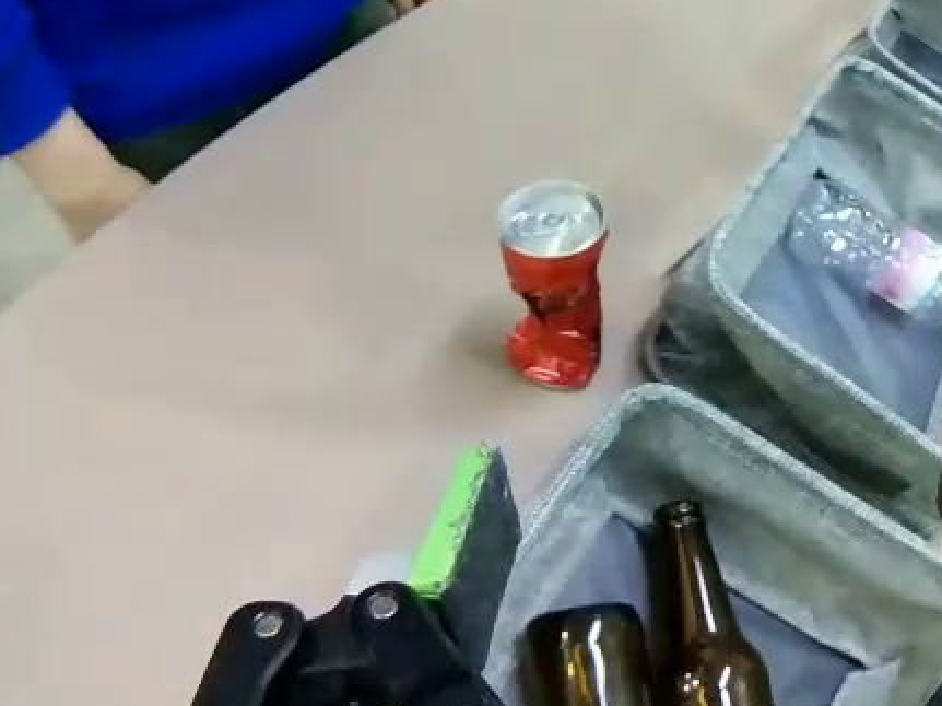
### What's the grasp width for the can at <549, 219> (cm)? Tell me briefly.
roughly 4.2 cm

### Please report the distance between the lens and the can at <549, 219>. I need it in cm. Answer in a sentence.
The can at <549, 219> sits about 37.2 cm away.

